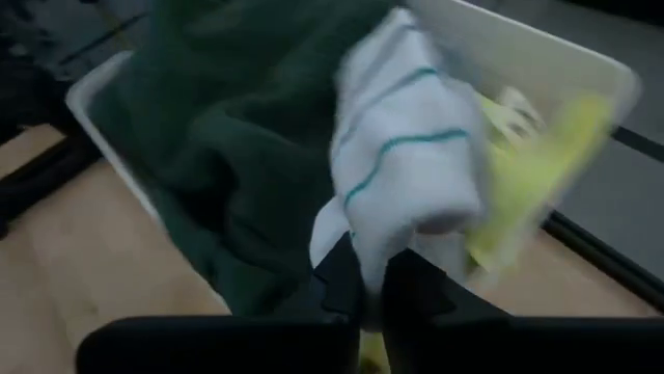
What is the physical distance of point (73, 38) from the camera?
7.264 ft

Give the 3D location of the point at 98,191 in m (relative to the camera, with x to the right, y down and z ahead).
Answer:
(-0.376, 0.005, 0.531)

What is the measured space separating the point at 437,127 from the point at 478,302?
0.161 feet

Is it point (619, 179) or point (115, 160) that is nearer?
point (115, 160)

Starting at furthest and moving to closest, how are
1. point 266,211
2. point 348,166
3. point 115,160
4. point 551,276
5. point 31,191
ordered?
point 31,191, point 551,276, point 115,160, point 266,211, point 348,166

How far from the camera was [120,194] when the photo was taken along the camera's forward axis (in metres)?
0.521

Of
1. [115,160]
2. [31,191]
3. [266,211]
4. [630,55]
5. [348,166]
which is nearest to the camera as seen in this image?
[348,166]

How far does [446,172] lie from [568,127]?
206mm

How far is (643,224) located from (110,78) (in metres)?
1.602

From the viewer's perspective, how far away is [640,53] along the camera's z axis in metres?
1.524

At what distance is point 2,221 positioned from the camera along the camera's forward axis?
51.7cm

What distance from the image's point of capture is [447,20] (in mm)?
306

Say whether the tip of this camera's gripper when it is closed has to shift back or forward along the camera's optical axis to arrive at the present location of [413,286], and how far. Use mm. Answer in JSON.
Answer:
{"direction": "back", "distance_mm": 39}

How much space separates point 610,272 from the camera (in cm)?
36.7

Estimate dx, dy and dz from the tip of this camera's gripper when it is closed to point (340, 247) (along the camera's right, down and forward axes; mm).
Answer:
(-9, -2, -17)

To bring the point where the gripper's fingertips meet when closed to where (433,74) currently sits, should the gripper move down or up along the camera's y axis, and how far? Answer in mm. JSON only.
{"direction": "up", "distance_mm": 54}

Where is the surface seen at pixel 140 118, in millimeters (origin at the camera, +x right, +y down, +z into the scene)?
(-159, -57, 275)

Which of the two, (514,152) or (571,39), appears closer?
(514,152)

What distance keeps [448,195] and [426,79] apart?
4.2 centimetres

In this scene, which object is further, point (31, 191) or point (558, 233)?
point (31, 191)

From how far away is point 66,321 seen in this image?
17.09 inches

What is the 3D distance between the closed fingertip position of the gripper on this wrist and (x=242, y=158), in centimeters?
11.0

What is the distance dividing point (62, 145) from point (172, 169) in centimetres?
47.0

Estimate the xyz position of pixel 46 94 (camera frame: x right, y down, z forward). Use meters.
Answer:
(-0.395, -0.130, 0.456)

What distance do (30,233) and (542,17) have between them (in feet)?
7.204

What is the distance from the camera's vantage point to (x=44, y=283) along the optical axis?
1.531ft

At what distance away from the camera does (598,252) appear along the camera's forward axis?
1.231ft
